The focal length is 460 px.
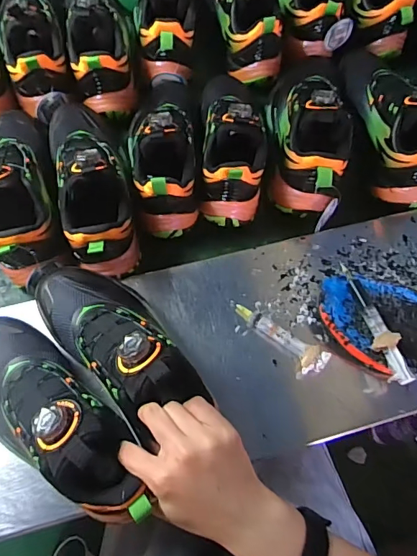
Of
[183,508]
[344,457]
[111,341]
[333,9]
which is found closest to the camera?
[183,508]

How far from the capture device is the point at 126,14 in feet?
2.385

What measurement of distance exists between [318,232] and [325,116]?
0.142 m

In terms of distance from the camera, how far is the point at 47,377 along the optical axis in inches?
16.17

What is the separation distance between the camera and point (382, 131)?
0.601 metres

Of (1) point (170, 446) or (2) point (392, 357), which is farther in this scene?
(2) point (392, 357)

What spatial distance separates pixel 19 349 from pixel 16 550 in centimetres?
83.8

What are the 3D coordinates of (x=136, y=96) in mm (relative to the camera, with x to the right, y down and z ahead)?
(-106, -268, 669)

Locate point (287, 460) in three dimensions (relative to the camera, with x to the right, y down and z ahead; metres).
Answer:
(0.092, 0.211, 0.527)

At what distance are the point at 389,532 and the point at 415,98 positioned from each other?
100.5 cm

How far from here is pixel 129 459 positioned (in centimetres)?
35.6

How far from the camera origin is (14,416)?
396 mm

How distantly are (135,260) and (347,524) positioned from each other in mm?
397

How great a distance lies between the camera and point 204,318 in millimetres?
529

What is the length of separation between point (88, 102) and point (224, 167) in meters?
0.251

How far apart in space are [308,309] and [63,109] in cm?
41.8

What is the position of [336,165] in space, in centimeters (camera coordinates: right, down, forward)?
(14.8, -13.1, 53.1)

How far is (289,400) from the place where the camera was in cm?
53.0

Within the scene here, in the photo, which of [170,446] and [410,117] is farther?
[410,117]

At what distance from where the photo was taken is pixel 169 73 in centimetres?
66.2

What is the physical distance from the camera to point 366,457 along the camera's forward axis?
1149 millimetres

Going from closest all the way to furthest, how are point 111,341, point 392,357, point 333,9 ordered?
point 111,341 → point 392,357 → point 333,9
